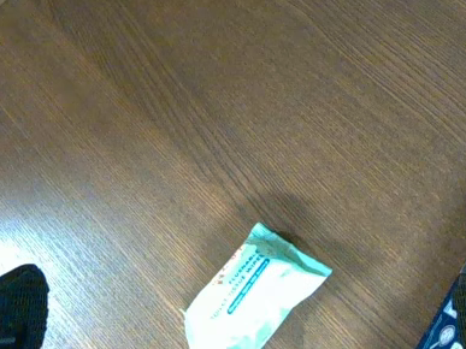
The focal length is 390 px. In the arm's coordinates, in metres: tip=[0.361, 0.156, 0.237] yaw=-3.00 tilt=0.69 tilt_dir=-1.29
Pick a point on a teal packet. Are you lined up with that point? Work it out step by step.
Teal packet: at (269, 277)
Spot straight below the gripper: (293, 253)
Error right in the image ≈ -0.018 m
Error up in the image ≈ -0.017 m
Image right, in the arm's axes = (cos(yaw), sin(yaw)) = (cos(-3.00), sin(-3.00)) = (-0.990, -0.141)
Image up, in the arm's axes = (-sin(yaw), cos(yaw)) = (0.141, -0.990)
Move = error right × image right + error up × image up = -0.018 × (-0.990, -0.141) + (-0.017) × (0.141, -0.990) = (0.015, 0.019) m
New position = tip + move = (0.361, 0.156) + (0.015, 0.019) = (0.376, 0.175) m
Distance to move = √(0.015² + 0.019²) = 0.024 m
Lined up (within 0.02 m)? 0.024 ≥ 0.02, so no
